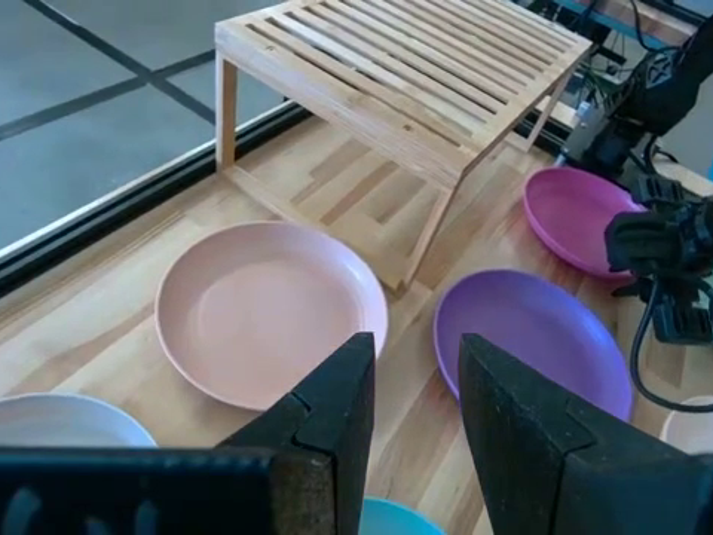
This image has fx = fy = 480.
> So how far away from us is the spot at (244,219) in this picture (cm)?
Approximately 51.3 centimetres.
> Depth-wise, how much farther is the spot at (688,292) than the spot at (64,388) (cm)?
Around 8.3 centimetres deeper.
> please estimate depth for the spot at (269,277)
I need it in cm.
It's 47.2 centimetres away.
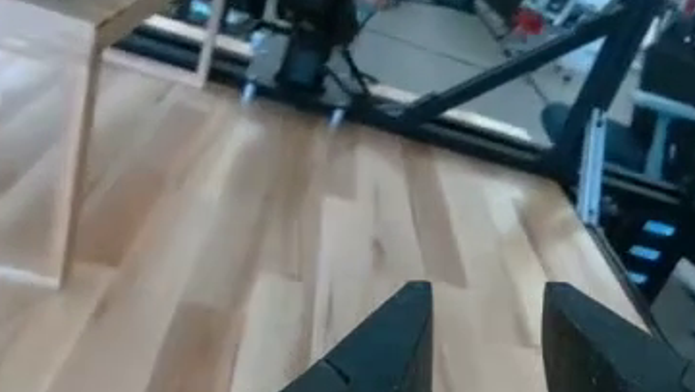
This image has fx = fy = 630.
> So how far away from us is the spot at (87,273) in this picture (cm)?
Approximately 42.6 centimetres.
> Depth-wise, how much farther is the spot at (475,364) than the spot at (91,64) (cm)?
Around 10.9 centimetres deeper.
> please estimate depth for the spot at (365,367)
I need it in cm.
It's 7.2 centimetres away.
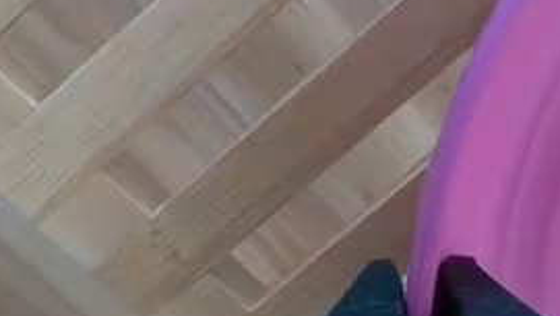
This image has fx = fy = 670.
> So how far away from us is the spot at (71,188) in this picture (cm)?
Approximately 12.2 centimetres.
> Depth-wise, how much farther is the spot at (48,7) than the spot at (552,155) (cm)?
Around 16.5 centimetres deeper.
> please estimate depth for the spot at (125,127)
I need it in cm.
It's 11.9 centimetres away.
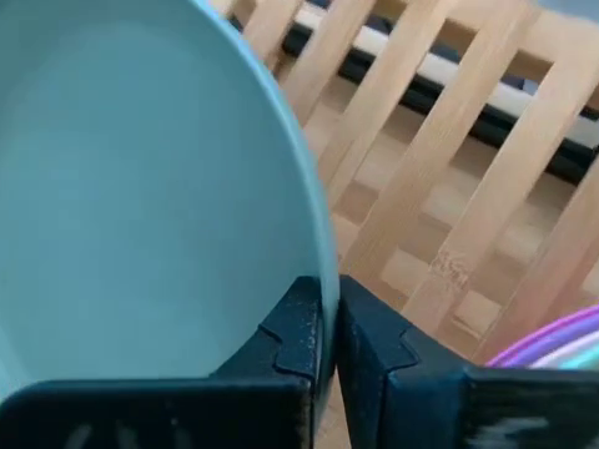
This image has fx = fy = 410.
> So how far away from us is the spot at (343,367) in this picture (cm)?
Approximately 8.5 centimetres.
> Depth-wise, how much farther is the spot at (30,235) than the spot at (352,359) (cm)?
Around 8.7 centimetres deeper.
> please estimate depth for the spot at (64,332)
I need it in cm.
It's 16.3 centimetres away.
